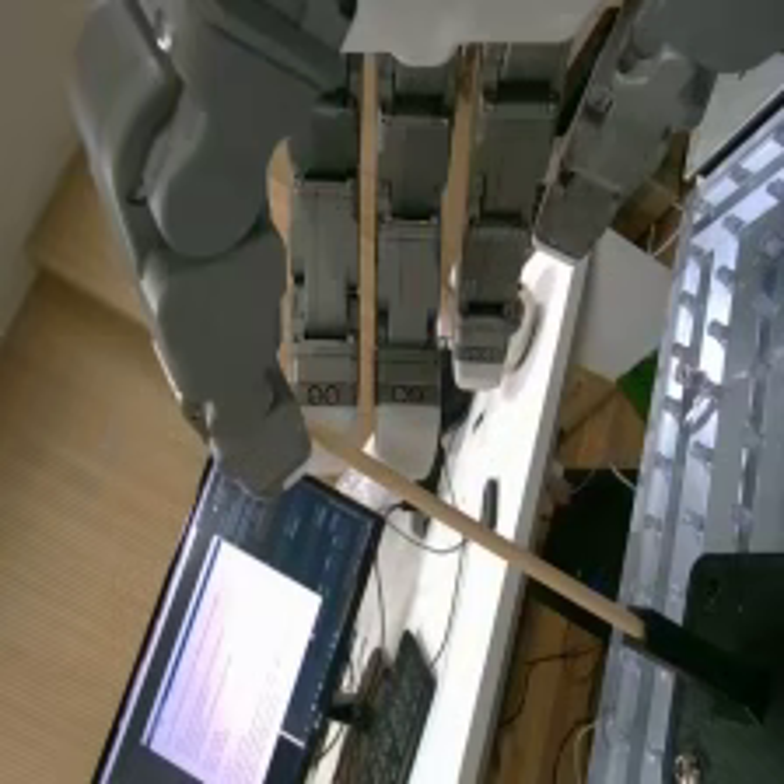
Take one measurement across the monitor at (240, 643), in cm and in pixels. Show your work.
True size ≈ 32.8 cm
Endpoints: (154, 612), (338, 679)
Size in the image = √((338 − 154)² + (679 − 612)²) = 196 px
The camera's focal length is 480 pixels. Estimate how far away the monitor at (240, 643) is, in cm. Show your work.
Depth = focal length × true size ÷ size in the image = 480 × 32.8 ÷ 196 = 80.3 cm
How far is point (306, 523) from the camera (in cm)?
84.6
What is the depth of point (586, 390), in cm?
199.9
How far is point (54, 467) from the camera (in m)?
2.34
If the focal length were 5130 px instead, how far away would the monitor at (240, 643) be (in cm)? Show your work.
Depth = focal length × true size ÷ size in the image = 5130 × 32.8 ÷ 196 = 858.5 cm
